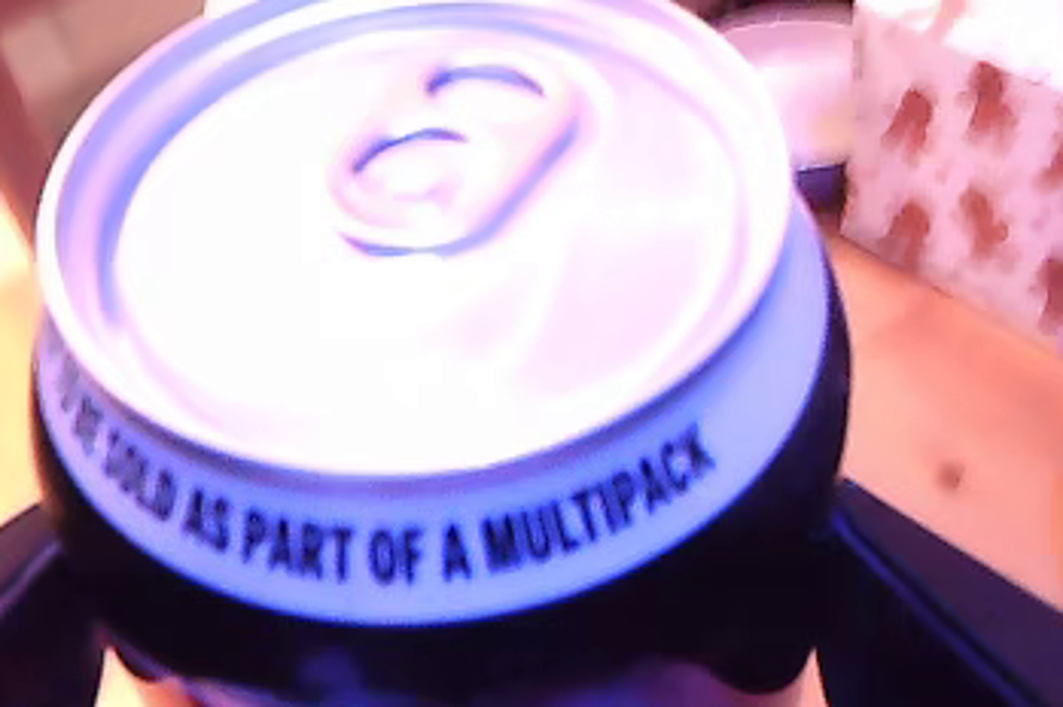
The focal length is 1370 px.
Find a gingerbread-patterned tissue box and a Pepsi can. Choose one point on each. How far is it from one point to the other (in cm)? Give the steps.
Gingerbread-patterned tissue box: pixel (1031, 175), depth ~ 51.4 cm
Pepsi can: pixel (440, 382), depth ~ 8.4 cm
Gap across the image ~ 22.2 cm
Depth gap = 51.4 - 8.4 = 43.0 cm
Distance = sqrt(gap across the image**2 + depth gap**2) = sqrt(22.2**2 + 43.0**2) = 48.4 cm
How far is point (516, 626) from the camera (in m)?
0.08
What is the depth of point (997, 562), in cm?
48.0
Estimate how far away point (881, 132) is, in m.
0.57
